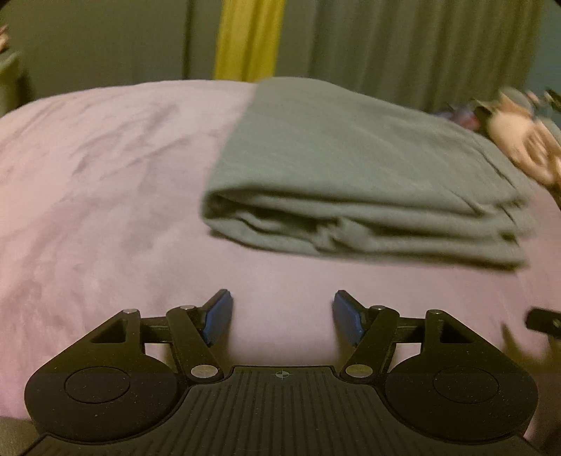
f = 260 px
> How far from the camera would you say the spot at pixel 457,257 is in cm?
It's about 22.7 centimeters away.
> Compute the depth of the spot at pixel 391,26 in camera coordinates. (Unit: cm)
It's about 77.1 centimeters away.
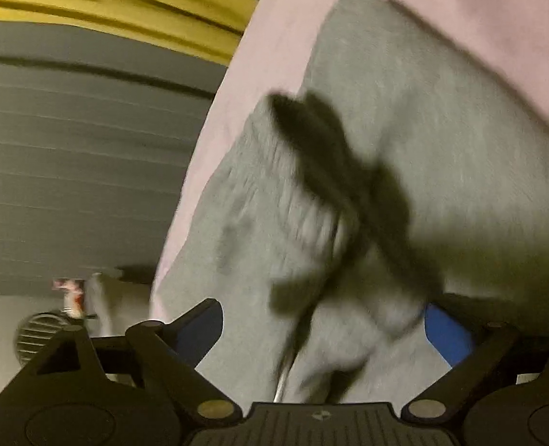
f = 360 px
> How far from the camera would you say the spot at pixel 69,320 is in cm?
It's about 179.8 centimeters away.
> Compute the depth of the spot at pixel 26,279 in camera coordinates. (Unit: cm)
It's about 164.3 centimeters away.
